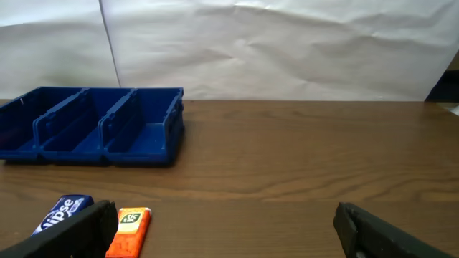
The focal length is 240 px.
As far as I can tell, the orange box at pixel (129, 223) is 27.4 cm from the camera.
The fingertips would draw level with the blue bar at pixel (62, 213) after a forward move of 8.2 cm.
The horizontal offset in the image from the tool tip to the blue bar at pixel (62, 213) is 19.0 cm left.
